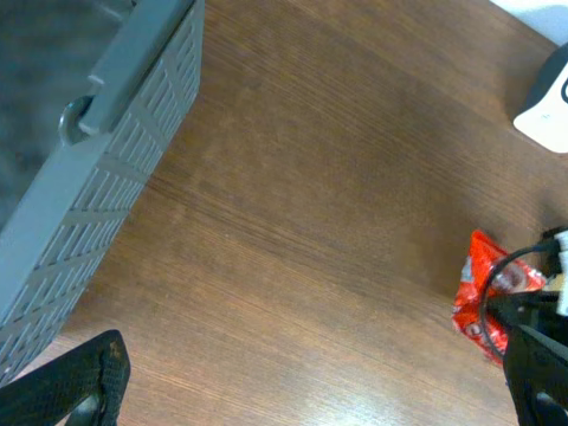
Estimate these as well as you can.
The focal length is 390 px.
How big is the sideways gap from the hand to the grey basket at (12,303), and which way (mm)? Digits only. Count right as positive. -121
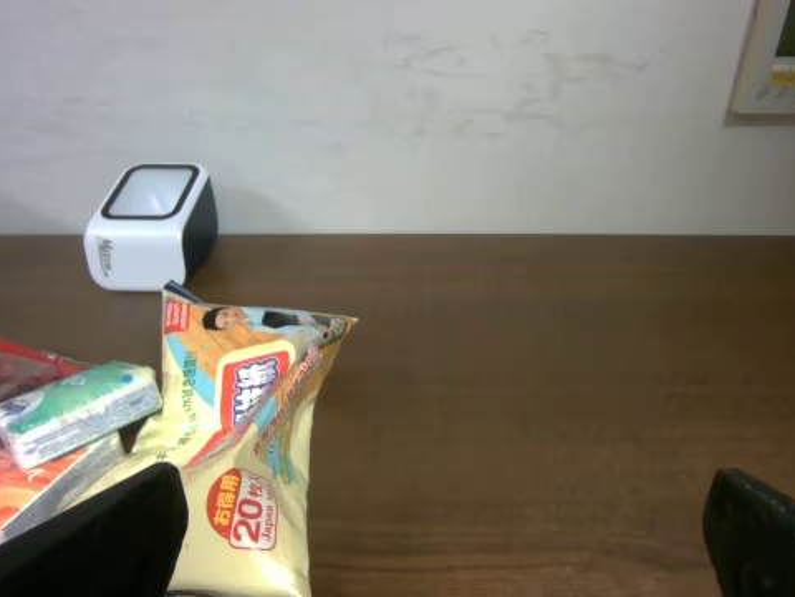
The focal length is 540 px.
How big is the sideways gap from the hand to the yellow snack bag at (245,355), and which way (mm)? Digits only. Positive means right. -124
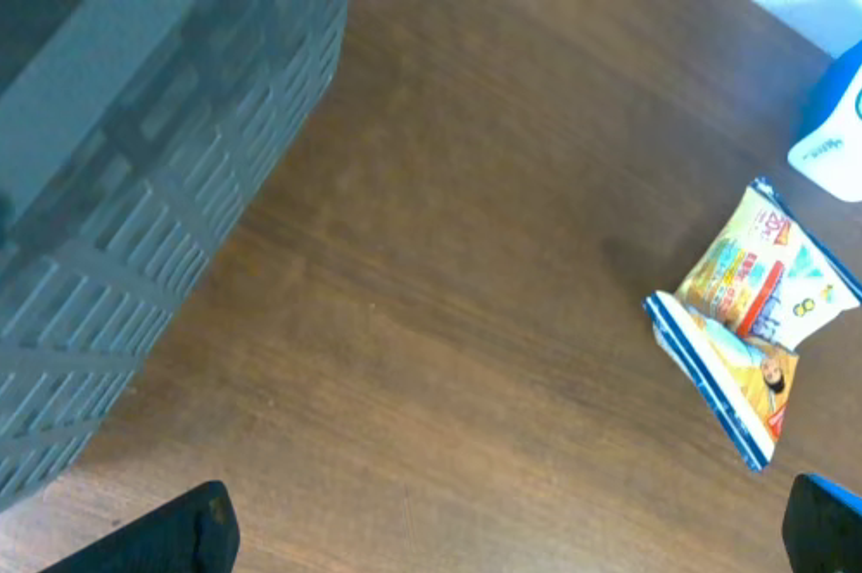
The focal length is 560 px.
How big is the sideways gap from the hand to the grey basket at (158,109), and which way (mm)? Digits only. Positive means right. -107
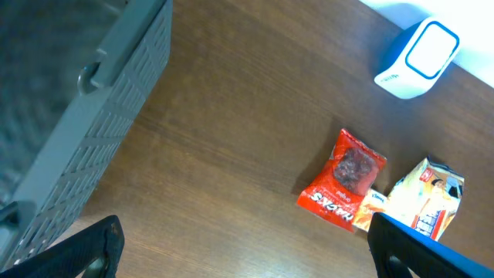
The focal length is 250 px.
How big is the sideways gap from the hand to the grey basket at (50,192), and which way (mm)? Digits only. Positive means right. -118
